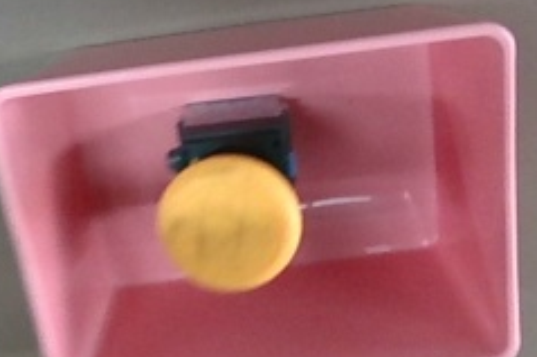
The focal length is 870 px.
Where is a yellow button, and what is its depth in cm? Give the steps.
Position in the image: (232, 221)
Opposite edges: (158, 223), (302, 223)
Span in the image = 302 - 158 = 144 px
True span ≈ 3.9 cm
Distance from the camera = focal length × true span / span in the image = 870 × 3.9 / 144 = 23.6 cm
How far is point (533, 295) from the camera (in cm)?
34.4
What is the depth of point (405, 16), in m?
0.271
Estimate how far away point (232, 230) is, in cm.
23.6
